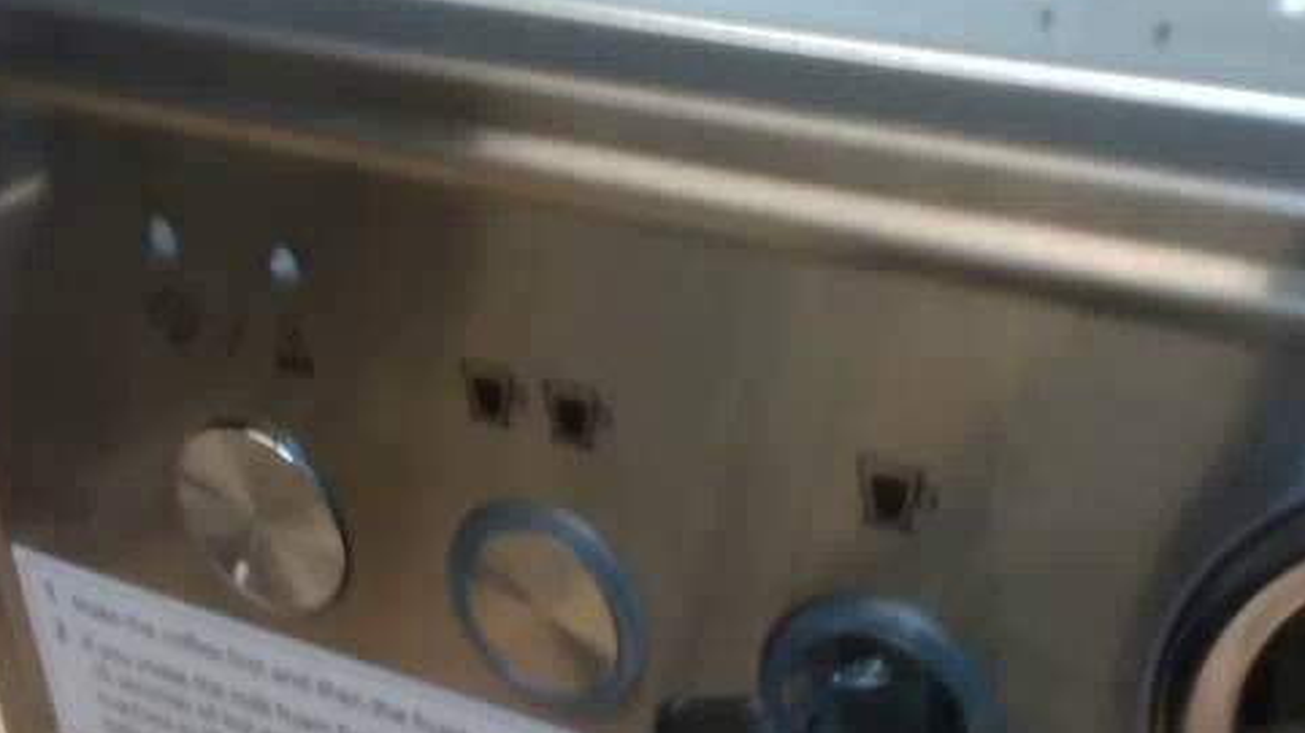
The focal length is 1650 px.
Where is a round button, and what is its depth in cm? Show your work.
Location: (255, 507)
Opposite edges: (215, 427), (308, 613)
Size in pixels = √((308 − 215)² + (613 − 427)²) = 208 px
Real size ≈ 1.9 cm
Distance = focal length × real size ÷ size in pixels = 1650 × 1.9 ÷ 208 = 15.1 cm
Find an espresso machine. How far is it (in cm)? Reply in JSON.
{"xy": [708, 347], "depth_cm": 12.0}
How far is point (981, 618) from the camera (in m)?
0.119
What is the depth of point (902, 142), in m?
0.107
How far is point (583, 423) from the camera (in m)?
0.128
